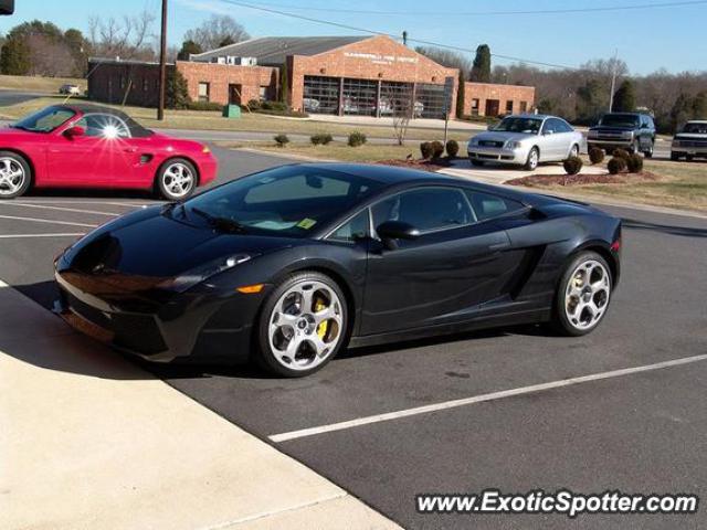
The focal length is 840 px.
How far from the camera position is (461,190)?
632 cm

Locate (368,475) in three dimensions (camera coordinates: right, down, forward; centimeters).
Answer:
(7, 101, 404)

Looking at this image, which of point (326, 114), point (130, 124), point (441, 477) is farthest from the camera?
point (326, 114)

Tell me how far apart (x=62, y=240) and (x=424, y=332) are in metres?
5.18

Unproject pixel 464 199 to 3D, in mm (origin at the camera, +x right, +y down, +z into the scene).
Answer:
(834, -493, 6301)

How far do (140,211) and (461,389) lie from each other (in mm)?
2769

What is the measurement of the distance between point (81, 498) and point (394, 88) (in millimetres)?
73717

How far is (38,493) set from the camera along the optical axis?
145 inches

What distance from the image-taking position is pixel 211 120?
49.0 meters

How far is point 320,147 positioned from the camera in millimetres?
31766

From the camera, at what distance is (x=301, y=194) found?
6066 mm

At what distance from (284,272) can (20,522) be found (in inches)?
87.7

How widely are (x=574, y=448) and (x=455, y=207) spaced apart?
89.4 inches

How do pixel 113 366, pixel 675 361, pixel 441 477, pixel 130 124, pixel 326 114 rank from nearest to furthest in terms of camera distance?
pixel 441 477
pixel 113 366
pixel 675 361
pixel 130 124
pixel 326 114

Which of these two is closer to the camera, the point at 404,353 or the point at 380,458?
the point at 380,458

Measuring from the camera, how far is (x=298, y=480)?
3922 mm

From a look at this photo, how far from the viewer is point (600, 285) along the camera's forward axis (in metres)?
6.94

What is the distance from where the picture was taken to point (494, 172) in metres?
24.0

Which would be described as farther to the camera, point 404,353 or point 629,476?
point 404,353

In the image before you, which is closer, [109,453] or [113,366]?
[109,453]

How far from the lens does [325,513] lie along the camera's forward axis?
362 centimetres

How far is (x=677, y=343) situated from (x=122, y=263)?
4.41 meters

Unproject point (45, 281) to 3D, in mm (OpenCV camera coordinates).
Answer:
(-2725, 142, 7434)
